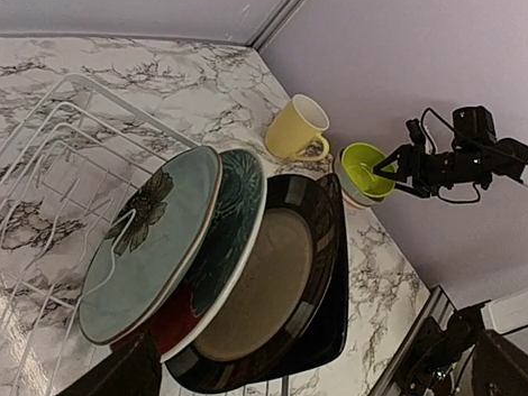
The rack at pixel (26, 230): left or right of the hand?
left
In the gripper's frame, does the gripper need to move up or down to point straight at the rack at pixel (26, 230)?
down
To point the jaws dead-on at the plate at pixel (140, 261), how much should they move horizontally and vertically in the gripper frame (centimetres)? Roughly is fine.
left: 13 and down: 9
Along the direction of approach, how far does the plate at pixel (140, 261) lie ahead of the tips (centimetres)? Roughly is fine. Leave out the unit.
15
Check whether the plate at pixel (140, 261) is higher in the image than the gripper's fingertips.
yes
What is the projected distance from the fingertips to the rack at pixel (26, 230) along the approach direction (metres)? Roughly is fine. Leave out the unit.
0.19
